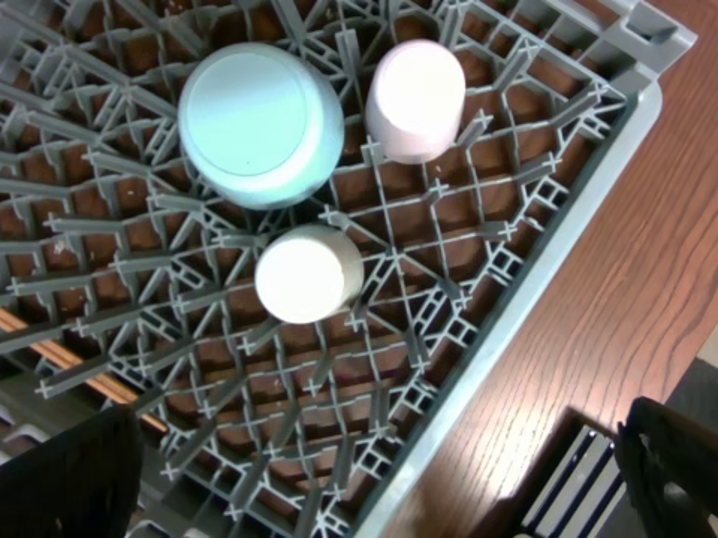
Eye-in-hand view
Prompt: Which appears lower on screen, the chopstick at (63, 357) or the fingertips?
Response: the fingertips

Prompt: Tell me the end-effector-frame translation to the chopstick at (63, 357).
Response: left by 26.7 centimeters; down by 17.2 centimeters; forward by 27.0 centimeters

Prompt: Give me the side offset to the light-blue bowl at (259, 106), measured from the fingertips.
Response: left by 7.6 centimeters

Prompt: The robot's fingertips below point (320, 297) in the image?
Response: yes

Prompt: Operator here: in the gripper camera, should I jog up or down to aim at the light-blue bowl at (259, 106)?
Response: up

